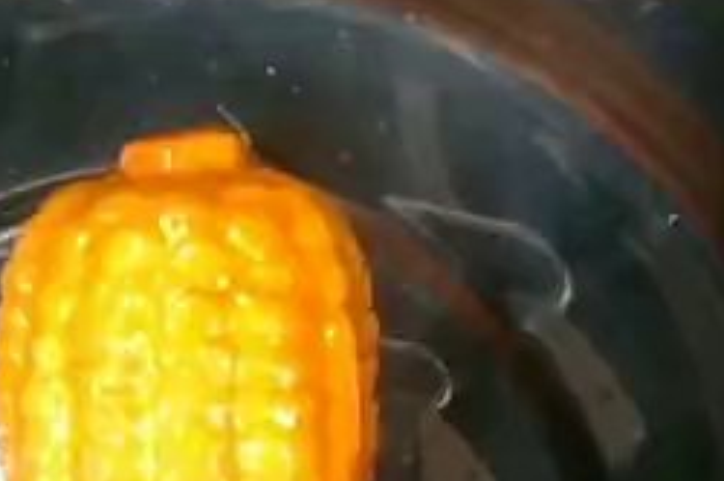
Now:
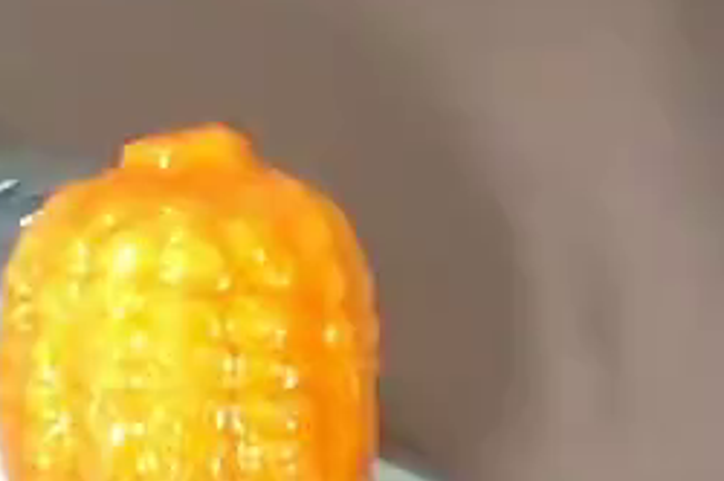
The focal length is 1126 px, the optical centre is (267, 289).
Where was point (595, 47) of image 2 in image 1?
out of view
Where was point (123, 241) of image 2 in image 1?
moved
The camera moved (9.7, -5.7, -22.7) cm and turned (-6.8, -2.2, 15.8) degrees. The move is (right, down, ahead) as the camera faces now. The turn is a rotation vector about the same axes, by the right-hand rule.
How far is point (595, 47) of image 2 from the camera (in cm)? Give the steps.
In image 1: out of view, so can't triangulate
Depth by eye ~ 39.4 cm
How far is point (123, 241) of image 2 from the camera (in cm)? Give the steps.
In image 1: it moved, so can't triangulate
Depth by eye ~ 11.6 cm
